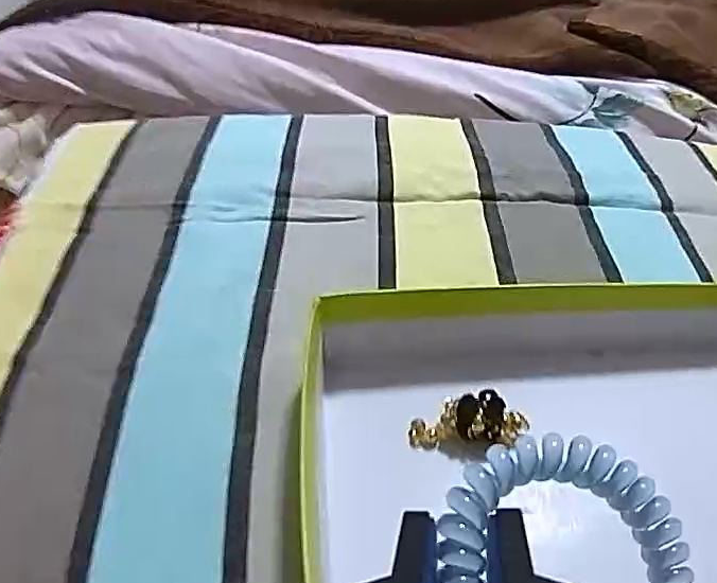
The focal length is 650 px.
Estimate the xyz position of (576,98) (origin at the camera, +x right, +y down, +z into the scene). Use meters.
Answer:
(0.181, -0.170, 0.521)

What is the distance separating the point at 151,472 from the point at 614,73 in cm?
56.0

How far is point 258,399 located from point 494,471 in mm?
121

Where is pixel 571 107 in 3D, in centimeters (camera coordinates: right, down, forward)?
(17.5, -16.0, 51.8)

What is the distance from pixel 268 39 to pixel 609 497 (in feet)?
1.754

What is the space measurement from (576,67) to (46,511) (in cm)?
58.7

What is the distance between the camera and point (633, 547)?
0.180 m

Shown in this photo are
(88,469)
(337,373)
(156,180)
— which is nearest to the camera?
(88,469)

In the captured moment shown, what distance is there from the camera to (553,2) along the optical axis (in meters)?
0.706

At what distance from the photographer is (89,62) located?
54.4 centimetres

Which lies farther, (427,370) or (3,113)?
(3,113)

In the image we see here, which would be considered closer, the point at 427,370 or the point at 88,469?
the point at 88,469

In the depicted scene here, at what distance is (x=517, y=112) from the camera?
519 millimetres

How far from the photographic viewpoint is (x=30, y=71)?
0.541m

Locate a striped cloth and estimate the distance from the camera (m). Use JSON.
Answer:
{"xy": [172, 374], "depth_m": 0.240}

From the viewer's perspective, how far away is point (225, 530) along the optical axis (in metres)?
0.192

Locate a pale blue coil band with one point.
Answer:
(577,473)

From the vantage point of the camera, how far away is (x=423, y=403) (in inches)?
8.93

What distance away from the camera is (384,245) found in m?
0.298
